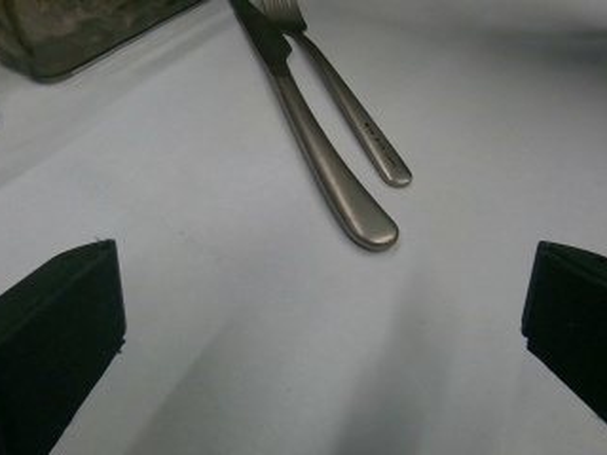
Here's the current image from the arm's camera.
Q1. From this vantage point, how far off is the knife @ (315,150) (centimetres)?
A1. 18.1 centimetres.

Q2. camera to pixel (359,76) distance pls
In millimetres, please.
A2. 231 millimetres.

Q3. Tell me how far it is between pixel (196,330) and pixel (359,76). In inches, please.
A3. 6.7 inches.

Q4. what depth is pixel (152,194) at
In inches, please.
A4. 6.2 inches.

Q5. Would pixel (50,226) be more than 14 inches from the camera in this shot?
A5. No.

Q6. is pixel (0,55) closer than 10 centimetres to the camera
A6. No.

